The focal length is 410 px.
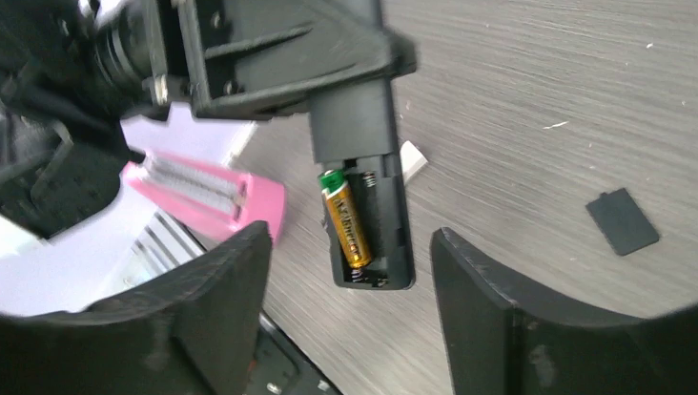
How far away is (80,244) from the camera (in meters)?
0.665

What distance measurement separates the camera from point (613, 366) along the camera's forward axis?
1.98 inches

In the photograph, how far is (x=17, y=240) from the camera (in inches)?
9.99

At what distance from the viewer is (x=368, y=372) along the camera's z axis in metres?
0.451

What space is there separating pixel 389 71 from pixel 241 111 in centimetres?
6.9

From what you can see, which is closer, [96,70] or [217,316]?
[217,316]

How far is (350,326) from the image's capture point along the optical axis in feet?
1.580

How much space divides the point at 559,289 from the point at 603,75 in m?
0.236

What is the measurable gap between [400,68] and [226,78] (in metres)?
0.075

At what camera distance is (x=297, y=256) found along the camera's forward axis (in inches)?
21.83

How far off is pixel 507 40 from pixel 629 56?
0.137m

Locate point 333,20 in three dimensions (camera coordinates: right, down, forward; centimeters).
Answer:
(-0.6, -6.7, 15.5)

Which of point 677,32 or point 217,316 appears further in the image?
point 677,32

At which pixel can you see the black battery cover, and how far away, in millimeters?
(622,220), 376 millimeters

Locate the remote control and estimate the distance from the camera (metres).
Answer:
(362, 121), 0.163 metres

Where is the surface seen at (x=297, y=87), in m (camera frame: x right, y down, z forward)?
(-0.020, -0.044, 0.163)

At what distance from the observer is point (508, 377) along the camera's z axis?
0.077 meters

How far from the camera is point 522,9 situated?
512 millimetres

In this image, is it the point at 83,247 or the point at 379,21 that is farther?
the point at 83,247
